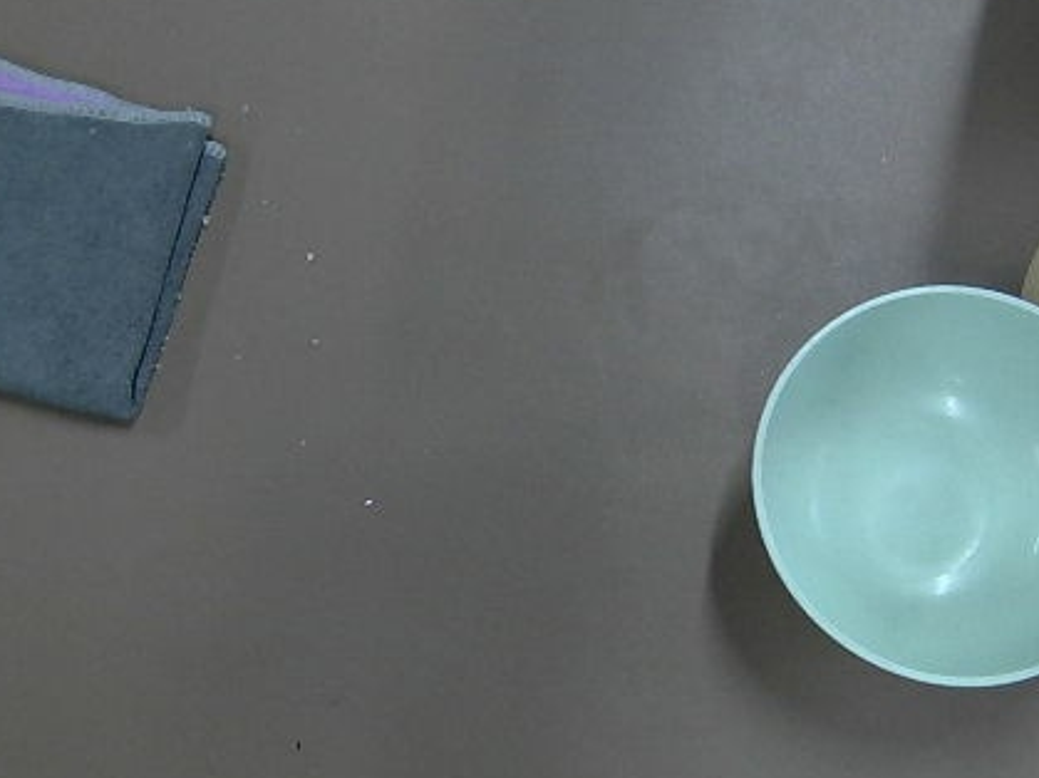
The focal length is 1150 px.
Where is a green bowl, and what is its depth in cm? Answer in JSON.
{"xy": [958, 489], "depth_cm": 42.3}
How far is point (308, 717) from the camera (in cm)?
42.2
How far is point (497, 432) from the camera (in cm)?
44.1
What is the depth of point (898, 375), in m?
0.415
